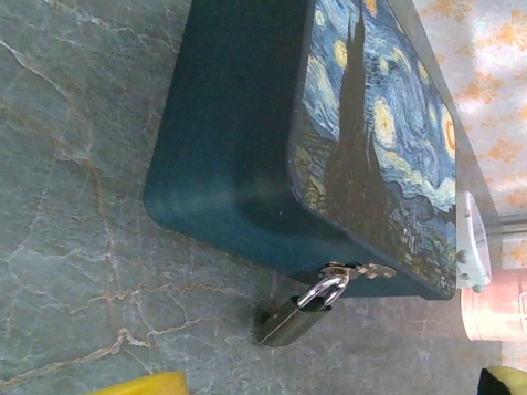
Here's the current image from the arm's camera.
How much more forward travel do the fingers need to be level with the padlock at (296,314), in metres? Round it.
0.10
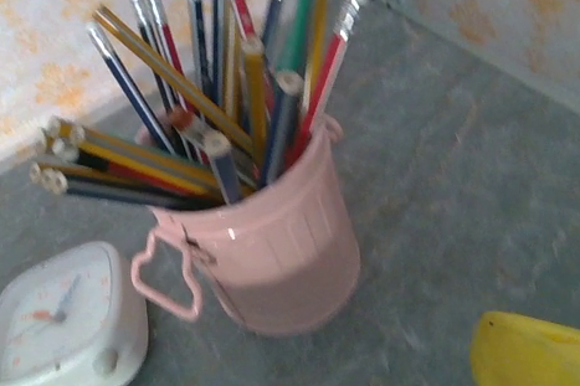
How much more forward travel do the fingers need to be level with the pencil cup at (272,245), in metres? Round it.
0.10
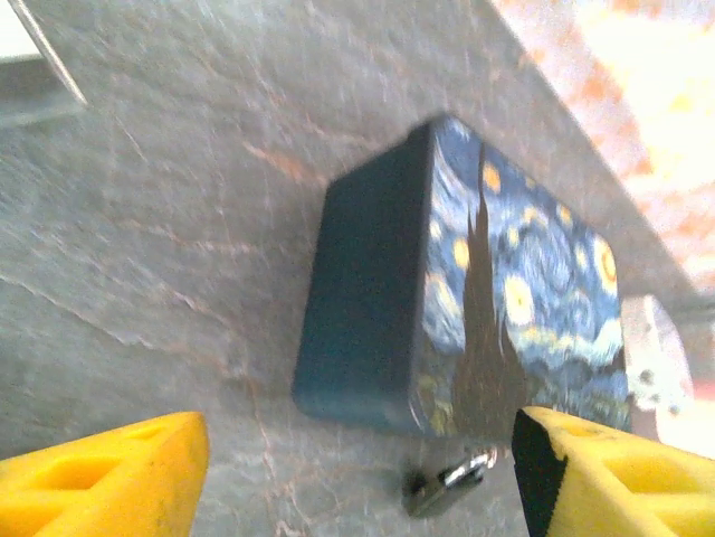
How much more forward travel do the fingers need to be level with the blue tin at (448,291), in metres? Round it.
0.07
